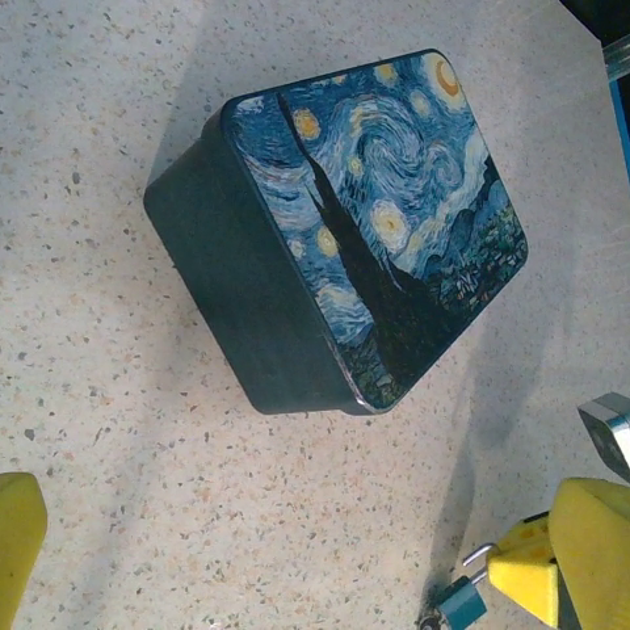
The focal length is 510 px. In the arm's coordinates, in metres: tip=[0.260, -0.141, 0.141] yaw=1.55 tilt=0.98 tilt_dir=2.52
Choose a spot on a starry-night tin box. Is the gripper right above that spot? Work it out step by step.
Starry-night tin box: pixel (336, 223)
Spot straight below the gripper: (74, 480)
Offset right in the picture ≈ 0.064 m
Offset up in the picture ≈ 0.095 m
Picture right, in the arm's axes = (cos(yaw), sin(yaw)) = (cos(1.55), sin(1.55)) = (0.021, 1.000)
Picture up, in the arm's axes = (-sin(yaw), cos(yaw)) = (-1.000, 0.021)
Move = offset right · picture right + offset up · picture up = 0.064 · (0.021, 1.000) + 0.095 · (-1.000, 0.021) = (-0.094, 0.066) m
Goal = tip + move = (0.260, -0.141) + (-0.094, 0.066) = (0.166, -0.075) m
Distance to move = √((-0.094)² + 0.066²) = 0.115 m
Lined up (within 0.02 m)? 0.115 ≥ 0.02, so no
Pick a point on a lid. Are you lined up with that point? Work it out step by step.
Lid: pixel (369, 163)
Spot straight below the gripper: (74, 480)
Offset right in the picture ≈ 0.082 m
Offset up in the picture ≈ 0.130 m
Picture right, in the arm's axes = (cos(yaw), sin(yaw)) = (cos(1.55), sin(1.55)) = (0.021, 1.000)
Picture up, in the arm's axes = (-sin(yaw), cos(yaw)) = (-1.000, 0.021)
Move = offset right · picture right + offset up · picture up = 0.082 · (0.021, 1.000) + 0.130 · (-1.000, 0.021) = (-0.128, 0.085) m
Goal = tip + move = (0.260, -0.141) + (-0.128, 0.085) = (0.132, -0.056) m
Distance to move = √((-0.128)² + 0.085²) = 0.154 m
Lined up (within 0.02 m)? 0.154 ≥ 0.02, so no
